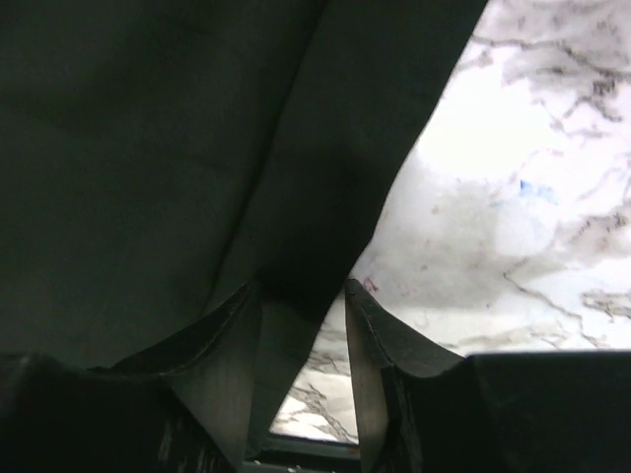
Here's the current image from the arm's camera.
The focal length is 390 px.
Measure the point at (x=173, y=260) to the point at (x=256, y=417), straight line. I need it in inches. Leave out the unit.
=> 4.0
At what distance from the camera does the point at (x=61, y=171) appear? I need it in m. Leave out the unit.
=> 0.129
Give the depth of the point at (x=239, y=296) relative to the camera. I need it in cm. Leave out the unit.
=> 12.5
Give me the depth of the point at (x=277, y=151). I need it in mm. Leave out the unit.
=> 120
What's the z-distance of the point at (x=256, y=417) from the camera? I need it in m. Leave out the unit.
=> 0.199
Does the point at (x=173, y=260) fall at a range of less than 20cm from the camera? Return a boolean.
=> true
